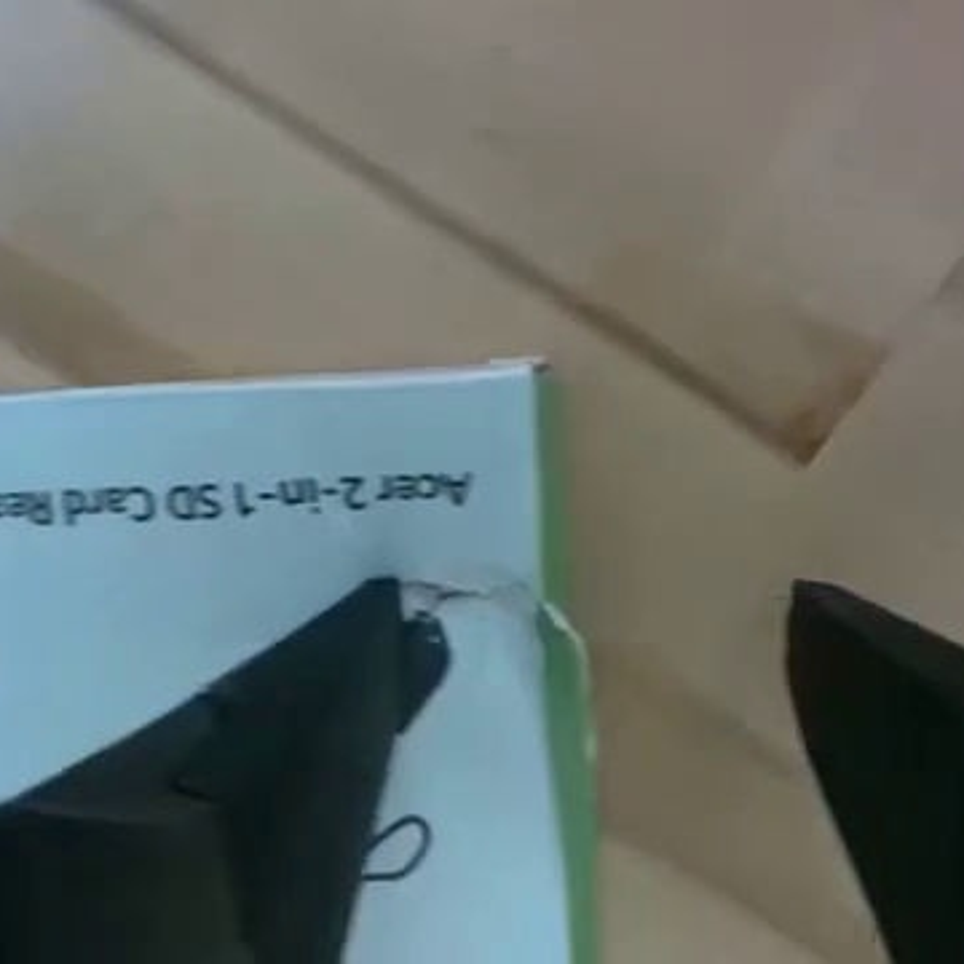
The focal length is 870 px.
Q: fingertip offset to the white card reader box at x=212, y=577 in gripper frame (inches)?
left by 1.8, up by 0.4, back by 0.3

